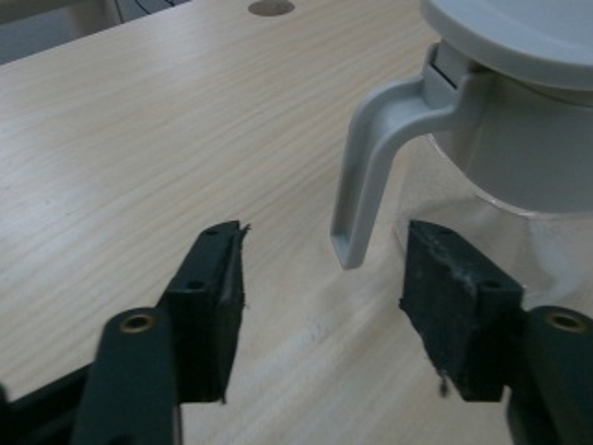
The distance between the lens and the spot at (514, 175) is 13.7 cm.
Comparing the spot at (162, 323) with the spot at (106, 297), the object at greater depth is the spot at (106, 297).
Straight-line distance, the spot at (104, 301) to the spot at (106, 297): 0.2 cm.
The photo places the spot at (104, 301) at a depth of 18.4 cm.
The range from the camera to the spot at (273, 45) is 36.4 cm.
